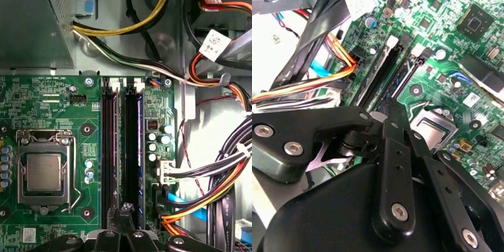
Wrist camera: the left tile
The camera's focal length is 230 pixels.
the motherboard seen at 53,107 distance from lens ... 20.6 centimetres.
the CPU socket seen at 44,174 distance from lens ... 19.6 centimetres.
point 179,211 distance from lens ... 17.6 centimetres.
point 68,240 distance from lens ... 9.5 centimetres.
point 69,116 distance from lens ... 20.7 centimetres.
